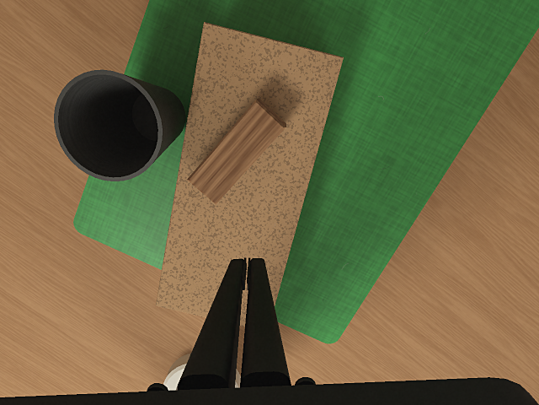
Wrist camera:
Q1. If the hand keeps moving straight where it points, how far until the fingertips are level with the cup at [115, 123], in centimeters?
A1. 18.9 cm

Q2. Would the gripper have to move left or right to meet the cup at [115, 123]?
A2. left

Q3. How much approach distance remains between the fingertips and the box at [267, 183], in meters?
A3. 0.144 m

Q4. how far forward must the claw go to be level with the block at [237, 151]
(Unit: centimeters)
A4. 11.8 cm

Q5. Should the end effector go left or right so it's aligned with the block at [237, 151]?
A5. left

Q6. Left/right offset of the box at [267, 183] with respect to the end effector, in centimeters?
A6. right by 1.0 cm

